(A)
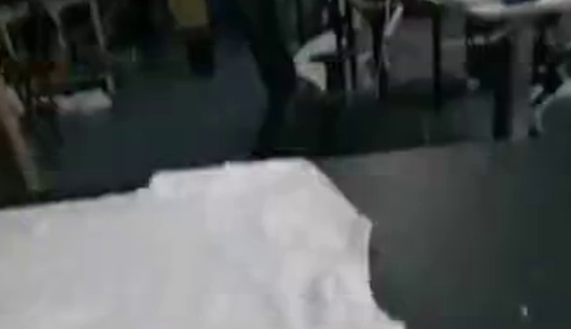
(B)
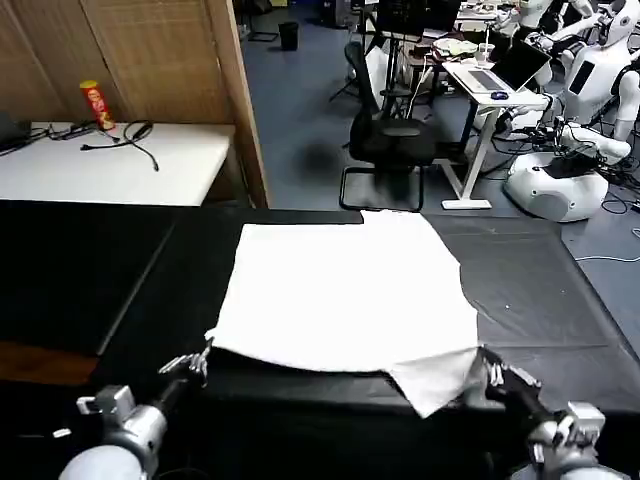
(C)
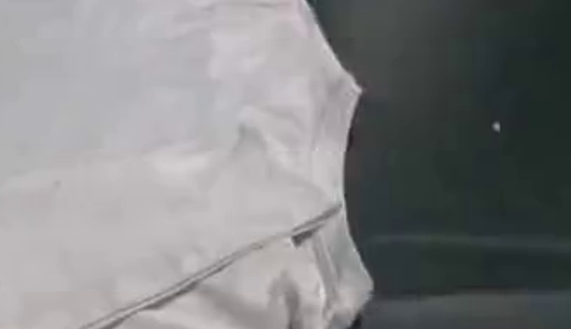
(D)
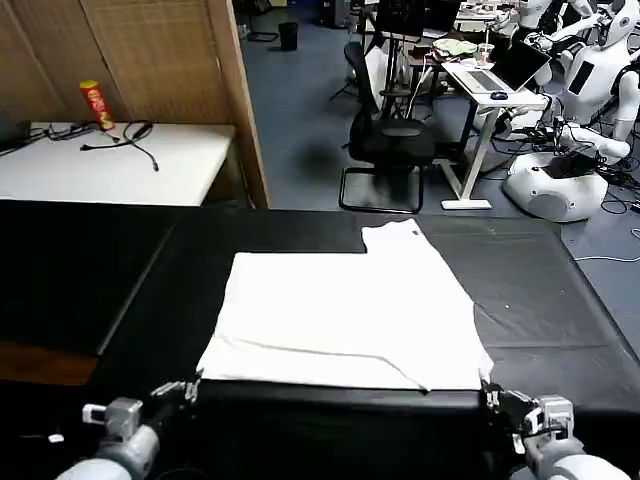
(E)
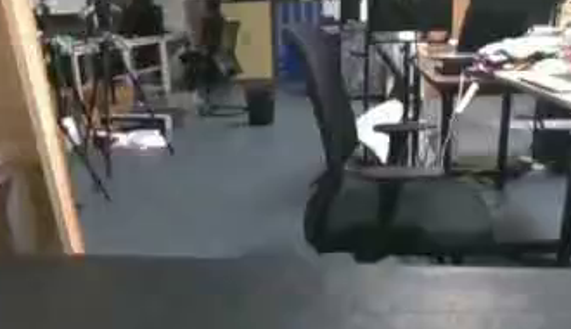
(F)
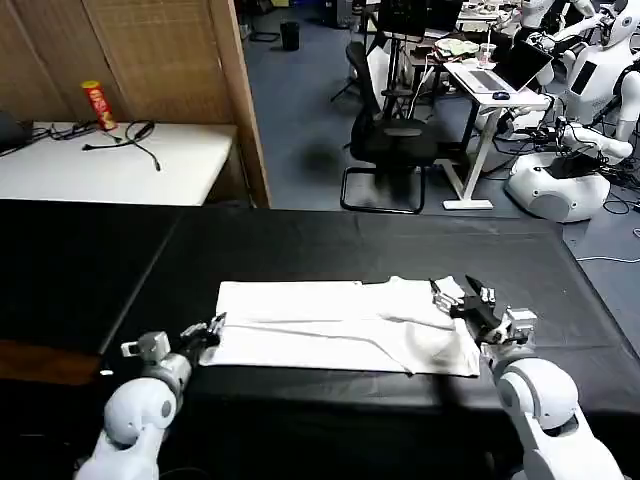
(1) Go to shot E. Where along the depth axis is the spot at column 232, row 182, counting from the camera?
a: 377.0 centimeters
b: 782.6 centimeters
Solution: a
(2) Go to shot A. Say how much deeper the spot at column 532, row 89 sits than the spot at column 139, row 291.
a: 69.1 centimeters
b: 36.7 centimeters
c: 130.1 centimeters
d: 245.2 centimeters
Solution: c
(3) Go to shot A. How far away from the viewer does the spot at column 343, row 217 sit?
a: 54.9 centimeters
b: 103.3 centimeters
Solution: a
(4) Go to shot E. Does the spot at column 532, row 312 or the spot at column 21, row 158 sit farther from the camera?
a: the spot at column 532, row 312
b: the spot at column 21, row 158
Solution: b
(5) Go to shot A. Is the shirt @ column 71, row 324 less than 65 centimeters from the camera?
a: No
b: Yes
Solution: b
